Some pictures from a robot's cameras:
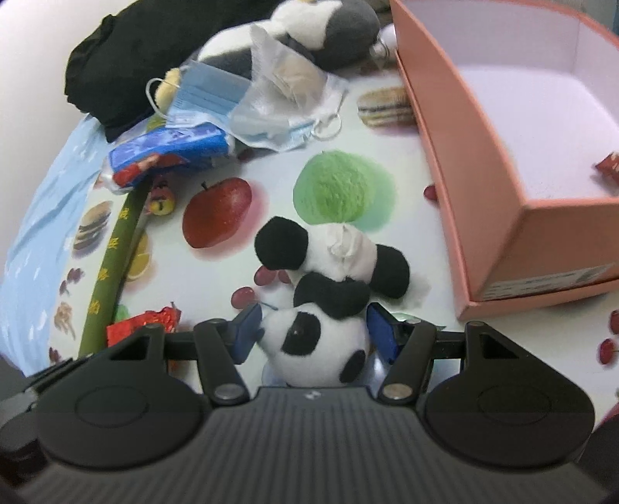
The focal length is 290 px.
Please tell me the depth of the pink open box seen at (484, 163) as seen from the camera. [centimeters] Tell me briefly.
I'd estimate 10.4 cm.
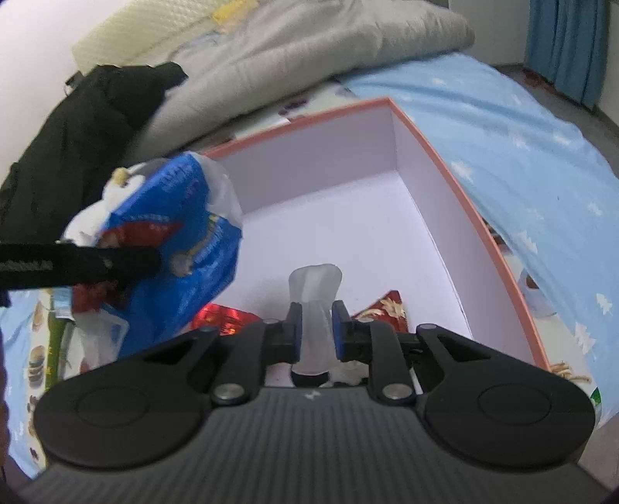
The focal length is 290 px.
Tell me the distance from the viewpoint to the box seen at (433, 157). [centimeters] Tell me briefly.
Roughly 23.1 cm.
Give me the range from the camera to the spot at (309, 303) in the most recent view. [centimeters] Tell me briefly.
The camera is 14.2 cm from the spot at (309, 303) in the most recent view.
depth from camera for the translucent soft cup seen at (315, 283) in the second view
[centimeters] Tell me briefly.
Looks like 14.9 cm.
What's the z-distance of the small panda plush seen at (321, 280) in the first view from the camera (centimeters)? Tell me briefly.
The depth is 13.4 cm.
